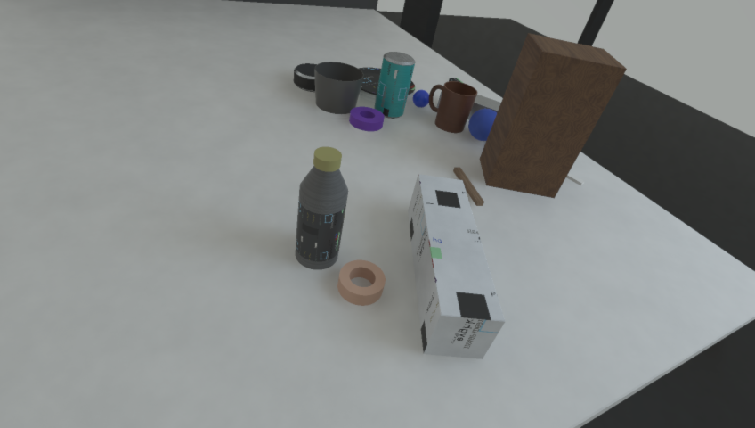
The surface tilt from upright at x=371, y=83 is 90°.
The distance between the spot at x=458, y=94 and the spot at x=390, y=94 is 13.9 cm.
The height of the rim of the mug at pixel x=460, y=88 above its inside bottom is 8.0 cm.
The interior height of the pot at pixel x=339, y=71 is 7.0 cm.
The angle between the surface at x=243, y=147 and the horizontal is 0°.
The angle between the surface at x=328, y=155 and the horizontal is 0°.
